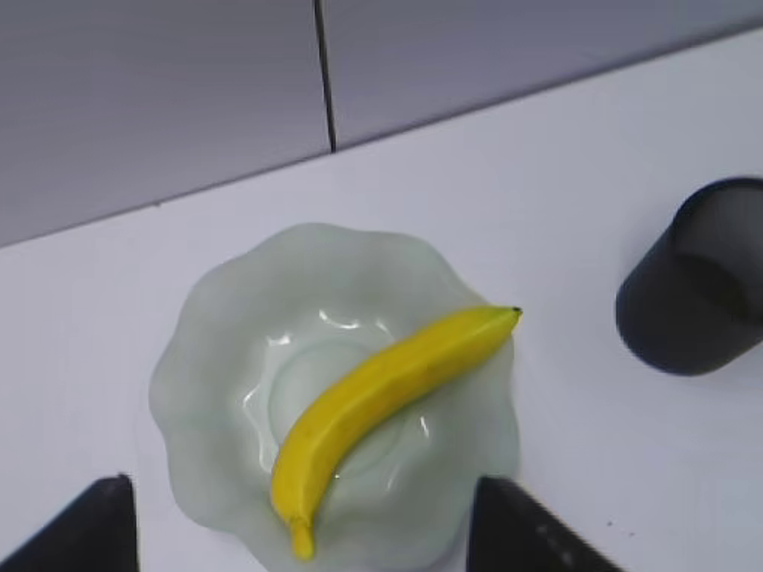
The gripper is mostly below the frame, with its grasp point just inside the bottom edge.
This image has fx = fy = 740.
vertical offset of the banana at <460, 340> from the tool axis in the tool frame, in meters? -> down 0.085
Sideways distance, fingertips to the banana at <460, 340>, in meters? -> right 0.100
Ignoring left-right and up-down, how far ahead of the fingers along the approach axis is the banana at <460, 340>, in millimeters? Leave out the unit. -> 303
